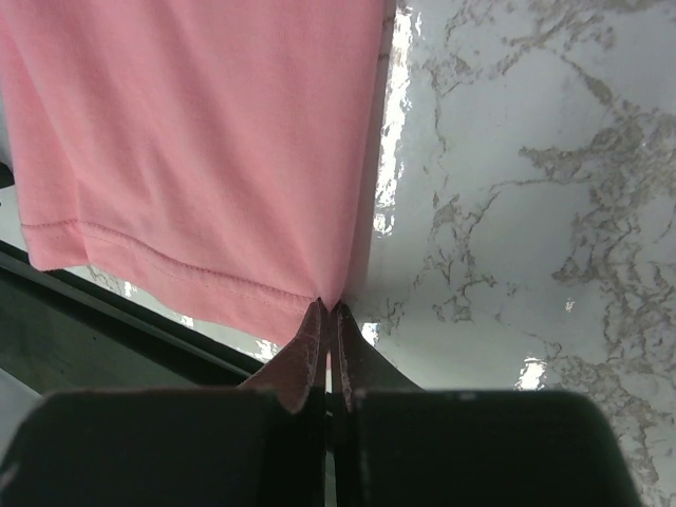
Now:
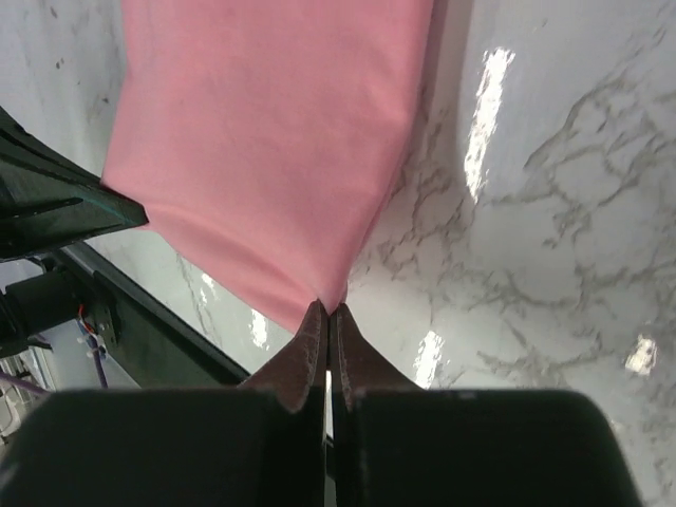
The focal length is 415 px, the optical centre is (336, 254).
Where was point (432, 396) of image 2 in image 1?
on the gripper
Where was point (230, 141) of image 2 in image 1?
out of view
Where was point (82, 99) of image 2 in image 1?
out of view
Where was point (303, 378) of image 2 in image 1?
on the gripper
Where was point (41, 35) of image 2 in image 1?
out of view
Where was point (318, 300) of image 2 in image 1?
on the gripper
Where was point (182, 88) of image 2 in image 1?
out of view
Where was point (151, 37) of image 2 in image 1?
out of view
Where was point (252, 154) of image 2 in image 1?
out of view
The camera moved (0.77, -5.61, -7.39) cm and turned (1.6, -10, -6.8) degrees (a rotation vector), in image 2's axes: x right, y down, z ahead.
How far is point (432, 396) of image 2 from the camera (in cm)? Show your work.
In image 1: it moves with the camera, so can't triangulate
Depth by eye ≈ 3.4 cm
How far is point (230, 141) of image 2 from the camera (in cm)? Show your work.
In image 1: out of view, so can't triangulate
Depth by eye ≈ 18.8 cm
